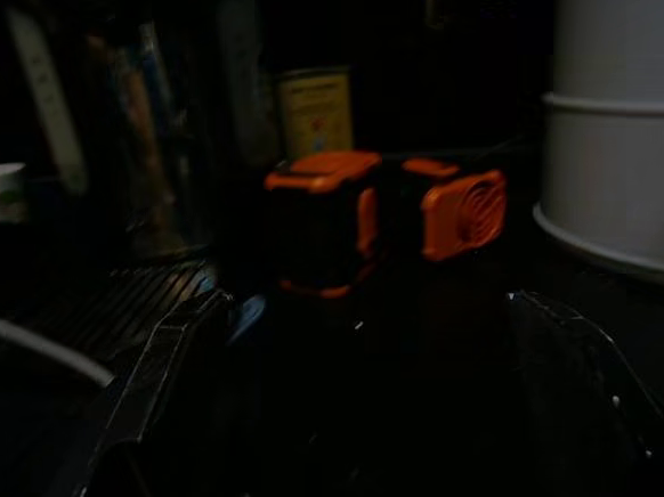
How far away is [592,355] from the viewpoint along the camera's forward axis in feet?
0.25

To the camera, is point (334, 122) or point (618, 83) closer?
point (618, 83)

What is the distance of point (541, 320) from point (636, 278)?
0.27m

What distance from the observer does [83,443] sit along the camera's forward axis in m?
0.06

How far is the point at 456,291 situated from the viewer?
31.0 cm

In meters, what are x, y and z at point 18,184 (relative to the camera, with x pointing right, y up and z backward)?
(-0.314, 0.065, -0.471)

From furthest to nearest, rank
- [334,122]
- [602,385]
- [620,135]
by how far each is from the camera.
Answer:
[334,122] > [620,135] > [602,385]

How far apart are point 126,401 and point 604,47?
33.1cm

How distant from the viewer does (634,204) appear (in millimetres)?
297

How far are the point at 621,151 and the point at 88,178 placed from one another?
1.116 ft

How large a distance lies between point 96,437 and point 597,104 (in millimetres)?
332

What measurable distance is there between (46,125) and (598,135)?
36.2 centimetres

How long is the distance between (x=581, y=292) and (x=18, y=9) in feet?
1.22

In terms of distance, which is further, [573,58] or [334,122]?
[334,122]

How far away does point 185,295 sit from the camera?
271 mm

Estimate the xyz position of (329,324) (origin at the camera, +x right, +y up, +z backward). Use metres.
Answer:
(-0.002, -0.047, -0.289)

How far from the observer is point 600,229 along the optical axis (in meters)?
0.32

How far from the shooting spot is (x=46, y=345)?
0.20 m

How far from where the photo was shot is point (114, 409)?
0.223 ft

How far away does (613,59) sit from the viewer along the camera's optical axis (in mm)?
285

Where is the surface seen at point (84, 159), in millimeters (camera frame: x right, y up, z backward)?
(-156, 57, -297)

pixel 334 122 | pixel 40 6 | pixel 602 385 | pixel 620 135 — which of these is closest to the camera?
pixel 602 385
